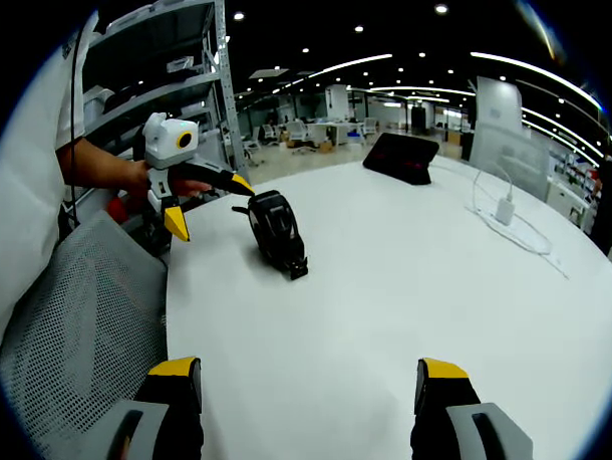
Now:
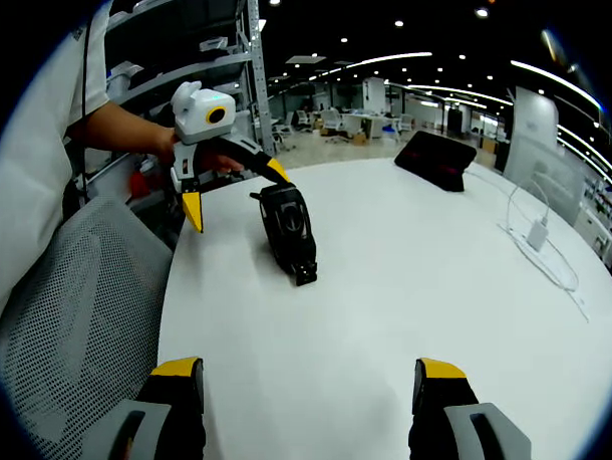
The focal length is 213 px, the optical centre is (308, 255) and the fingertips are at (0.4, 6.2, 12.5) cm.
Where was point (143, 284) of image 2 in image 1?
[143, 300]
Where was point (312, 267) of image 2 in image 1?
[303, 262]
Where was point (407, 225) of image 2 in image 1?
[382, 218]
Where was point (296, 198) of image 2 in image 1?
[282, 202]
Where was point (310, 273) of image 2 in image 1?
[302, 267]
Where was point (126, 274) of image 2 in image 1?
[125, 290]
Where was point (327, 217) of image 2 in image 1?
[308, 220]
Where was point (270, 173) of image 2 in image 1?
[240, 189]
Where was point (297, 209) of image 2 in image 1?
[285, 212]
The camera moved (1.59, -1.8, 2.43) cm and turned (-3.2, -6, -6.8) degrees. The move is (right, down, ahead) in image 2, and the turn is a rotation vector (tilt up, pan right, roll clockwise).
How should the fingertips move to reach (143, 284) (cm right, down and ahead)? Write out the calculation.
Match in image 1: (143, 300)
Lens distortion: large, but it has little effect on this depth
Without the rotation = (143, 300) rotated by (3.2, 6, 6.8) degrees = (174, 268)
Disparity in x = 174 − 143 = 31 px
Pixels from centre = 174 − 308 = -134 px
Depth = (focal length × move right − pixels from centre × move ahead) / disparity = (213 × 1.59 − (-134) × 2.43) / 31 = (338.67 − (-325.62)) / 31 = 664.29 / 31 = 21.4 cm
Right of the camera ≈ -21.4 cm
Down from the camera ≈ 3.7 cm
Offset = (right, down, depth) − fingertips = (-21.4, 3.7, 21.4) − (0.4, 6.2, 12.5) = (-21.8, -2.5, 8.9) cm
Between the fingers? no
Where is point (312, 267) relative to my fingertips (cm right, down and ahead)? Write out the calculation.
Match in image 1: (303, 262)
Lens distortion: small
Without the rotation = (303, 262) rotated by (3.2, 6, 6.8) degrees = (325, 251)
Disparity in y = 251 − 267 = -16 px
Pixels from centre = 251 − 255 = -4 px
Depth = (focal length × move down − pixels from centre × move ahead) / disparity = (213 × (-1.8) − (-4) × 2.43) / (-16) = (-383.4 − (-9.72)) / (-16) = -373.68 / (-16) = 23.4 cm
Right of the camera = (x − centre x) × depth / focal length = (312 − 308) × 23.4 / 213 = 0.4 cm
Down from the camera = (y − centre y) × depth / focal length = (267 − 255) × 23.4 / 213 = 1.3 cm
Offset = (right, down, depth) − fingertips = (0.4, 1.3, 23.4) − (0.4, 6.2, 12.5) = (0.0, -4.9, 10.9) cm
Between the fingers? no
